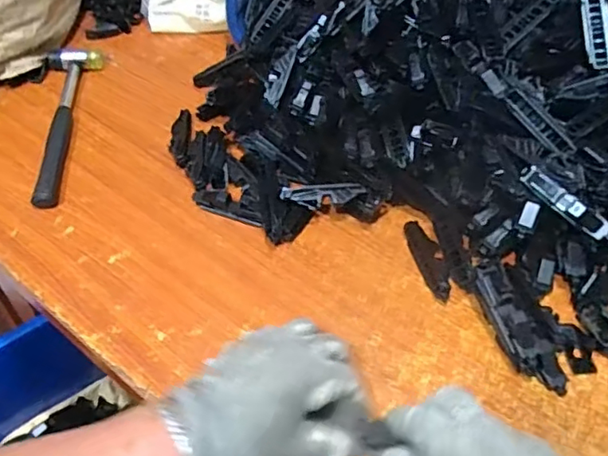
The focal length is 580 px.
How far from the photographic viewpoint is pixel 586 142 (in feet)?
1.65

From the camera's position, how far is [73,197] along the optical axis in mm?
541

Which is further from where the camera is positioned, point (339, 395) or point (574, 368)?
point (574, 368)

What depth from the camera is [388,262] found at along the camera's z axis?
0.51m

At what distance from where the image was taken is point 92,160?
1.897ft

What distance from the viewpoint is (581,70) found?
0.52 meters

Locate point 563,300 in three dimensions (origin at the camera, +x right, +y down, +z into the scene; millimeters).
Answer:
(217, 61, 501)

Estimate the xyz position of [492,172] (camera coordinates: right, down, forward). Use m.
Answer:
(0.158, -0.047, 0.498)

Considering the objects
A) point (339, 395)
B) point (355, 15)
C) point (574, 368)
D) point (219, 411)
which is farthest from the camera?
point (355, 15)

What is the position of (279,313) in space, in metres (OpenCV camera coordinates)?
(-0.021, 0.070, 0.475)

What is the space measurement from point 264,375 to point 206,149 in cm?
28.6

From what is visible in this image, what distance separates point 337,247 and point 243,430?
0.22 m

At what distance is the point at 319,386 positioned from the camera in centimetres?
36.2

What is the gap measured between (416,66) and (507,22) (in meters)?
0.10

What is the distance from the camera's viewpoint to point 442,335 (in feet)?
1.55

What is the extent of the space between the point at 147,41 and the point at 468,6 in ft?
1.31

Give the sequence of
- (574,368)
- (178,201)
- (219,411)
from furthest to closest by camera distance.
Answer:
(178,201)
(574,368)
(219,411)

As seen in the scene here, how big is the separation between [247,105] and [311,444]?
0.36 m

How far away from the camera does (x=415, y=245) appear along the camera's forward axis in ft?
1.72

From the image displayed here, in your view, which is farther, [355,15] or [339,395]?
[355,15]

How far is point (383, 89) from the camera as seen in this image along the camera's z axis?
1.842 ft

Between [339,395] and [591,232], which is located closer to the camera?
[339,395]

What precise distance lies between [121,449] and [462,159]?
389mm
